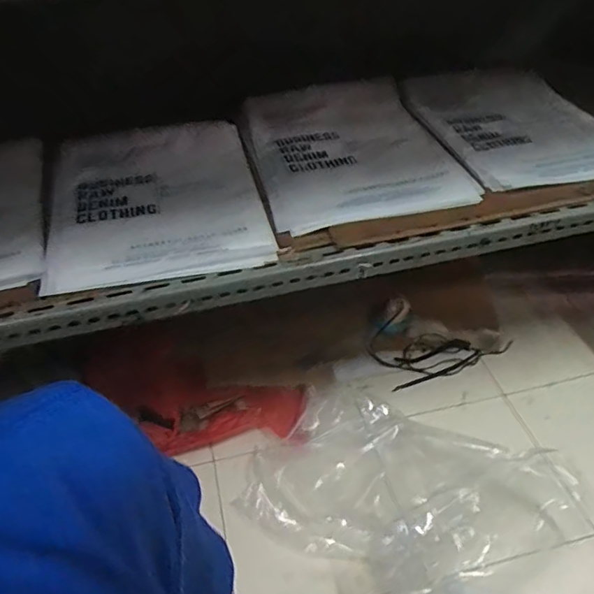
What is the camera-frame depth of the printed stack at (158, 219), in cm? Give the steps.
Edge pixels: (40, 279), (277, 246)
Actual span across the line of sight ≈ 38.1 cm
Span in pixels = √((277 − 40)² + (279 − 246)²) = 239 px
Focal length ≈ 550 px
Depth = focal length × actual span ÷ span in pixels = 550 × 38.1 ÷ 239 = 87.7 cm
